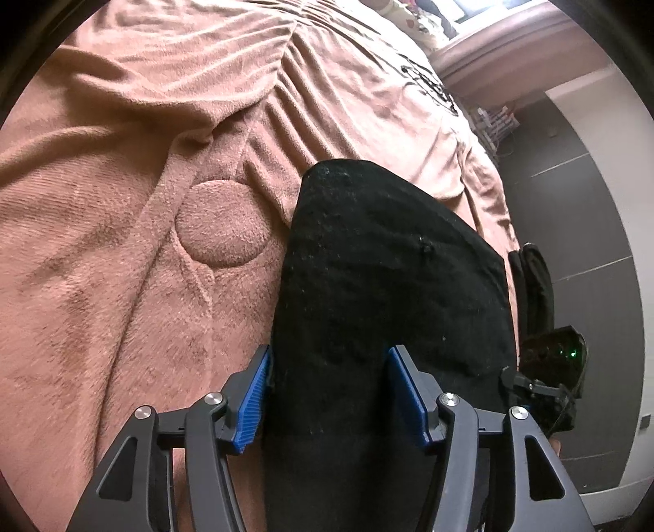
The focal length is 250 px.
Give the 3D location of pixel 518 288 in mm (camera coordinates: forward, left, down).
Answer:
(454, -431, 15)

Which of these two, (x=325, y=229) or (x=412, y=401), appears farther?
(x=325, y=229)

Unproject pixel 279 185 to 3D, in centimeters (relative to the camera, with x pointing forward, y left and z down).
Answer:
(14.1, 2.9, -5.7)

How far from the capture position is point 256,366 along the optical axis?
95 millimetres

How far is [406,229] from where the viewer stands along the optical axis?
0.14m

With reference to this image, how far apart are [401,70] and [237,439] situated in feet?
2.19

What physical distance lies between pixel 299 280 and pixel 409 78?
1.873 ft

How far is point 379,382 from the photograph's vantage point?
0.11 meters

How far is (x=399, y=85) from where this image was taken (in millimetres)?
325

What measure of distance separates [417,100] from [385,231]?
1.323 feet

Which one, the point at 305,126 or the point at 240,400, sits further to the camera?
the point at 305,126

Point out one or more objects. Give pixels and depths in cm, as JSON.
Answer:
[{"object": "brown fleece blanket", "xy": [123, 287], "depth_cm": 7.9}, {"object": "black fabric pants", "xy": [388, 295], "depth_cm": 12.8}]

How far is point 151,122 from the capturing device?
9.5 cm

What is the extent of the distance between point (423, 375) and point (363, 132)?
23.4 centimetres

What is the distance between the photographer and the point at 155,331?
8.7 centimetres

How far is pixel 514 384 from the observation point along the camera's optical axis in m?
0.16

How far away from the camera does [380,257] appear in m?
0.13
